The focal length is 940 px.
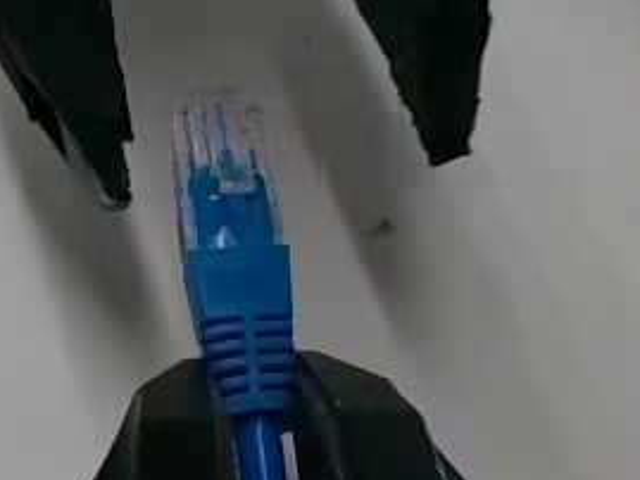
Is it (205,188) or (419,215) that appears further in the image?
(419,215)

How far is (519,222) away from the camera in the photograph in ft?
0.61

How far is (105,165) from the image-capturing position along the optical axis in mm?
112

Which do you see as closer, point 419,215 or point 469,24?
point 469,24

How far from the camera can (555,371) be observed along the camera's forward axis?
0.558ft

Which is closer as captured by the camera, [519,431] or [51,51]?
[51,51]

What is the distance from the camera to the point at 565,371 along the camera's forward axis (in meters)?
0.17

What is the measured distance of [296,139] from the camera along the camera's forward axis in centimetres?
18.3

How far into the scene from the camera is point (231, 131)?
0.375 ft

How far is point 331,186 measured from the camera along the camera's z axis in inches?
7.05

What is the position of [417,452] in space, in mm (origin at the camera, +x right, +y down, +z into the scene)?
(8, 17, 77)

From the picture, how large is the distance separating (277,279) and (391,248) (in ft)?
0.24

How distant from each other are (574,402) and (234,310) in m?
0.09

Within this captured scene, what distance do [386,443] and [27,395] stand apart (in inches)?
3.24

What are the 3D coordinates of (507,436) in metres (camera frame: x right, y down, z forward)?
(0.031, 0.033, 0.161)

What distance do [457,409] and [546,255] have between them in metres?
0.04

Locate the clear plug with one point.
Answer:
(217, 160)

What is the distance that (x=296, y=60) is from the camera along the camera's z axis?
0.19 metres
